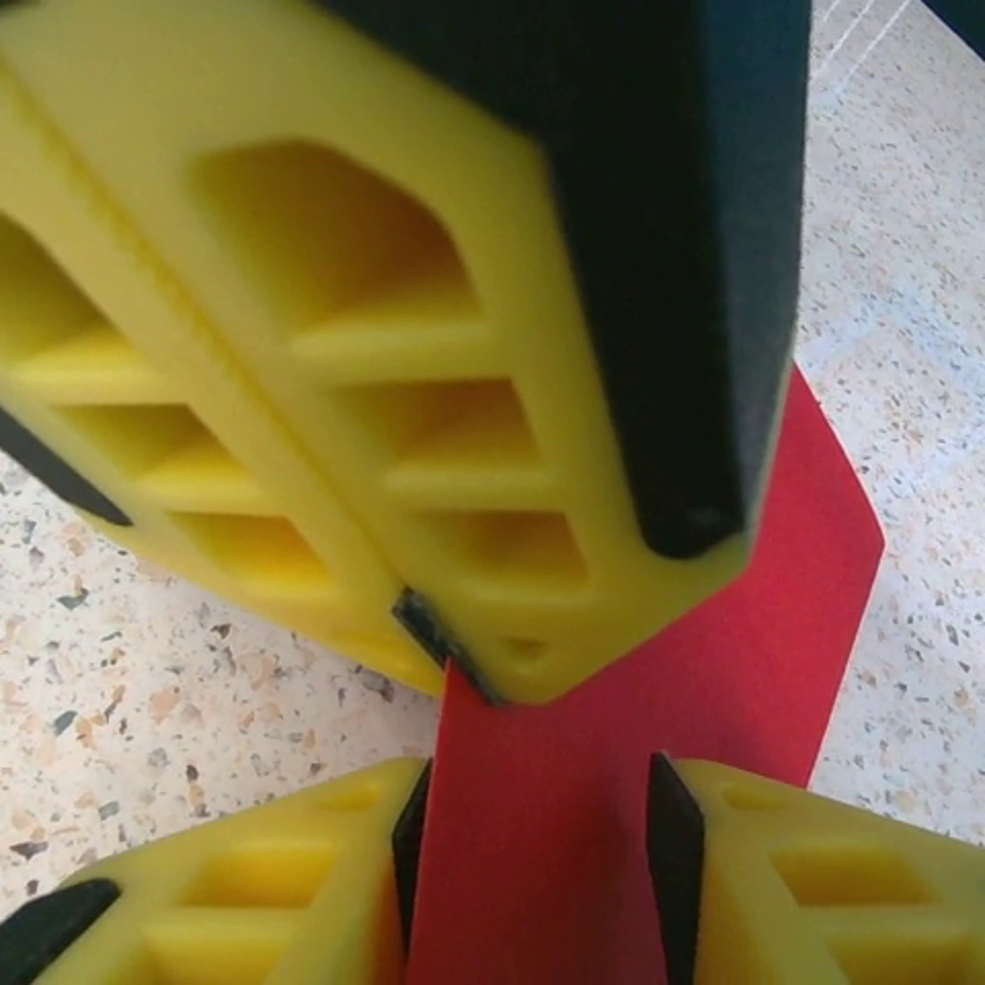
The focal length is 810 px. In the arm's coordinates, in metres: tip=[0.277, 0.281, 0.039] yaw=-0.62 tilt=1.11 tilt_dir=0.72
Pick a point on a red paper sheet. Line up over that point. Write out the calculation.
Red paper sheet: pixel (536, 893)
Where the gripper would land: (548, 799)
Offset right in the image ≈ -0.002 m
Offset up in the image ≈ -0.010 m
Image right, in the arm's axes = (cos(yaw), sin(yaw)) = (cos(-0.62), sin(-0.62)) = (0.814, -0.581)
Image up, in the arm's axes = (-sin(yaw), cos(yaw)) = (0.581, 0.814)
Move = offset right × image right + offset up × image up = -0.002 × (0.814, -0.581) + (-0.010) × (0.581, 0.814) = (-0.007, -0.007) m
Target = tip + move = (0.277, 0.281) + (-0.007, -0.007) = (0.270, 0.274) m
Distance to move = √((-0.007)² + (-0.007)²) = 0.010 m
Lined up before moving (within 0.02 m)? 0.010 < 0.02, so yes
